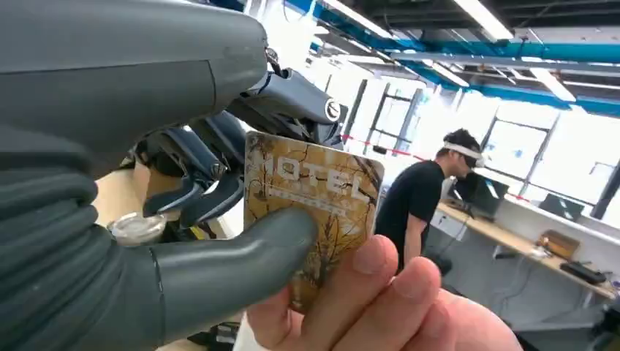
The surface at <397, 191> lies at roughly 177 centimeters from the camera.
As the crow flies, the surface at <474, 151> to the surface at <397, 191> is 45 centimeters.
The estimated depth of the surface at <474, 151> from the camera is 168 centimeters.
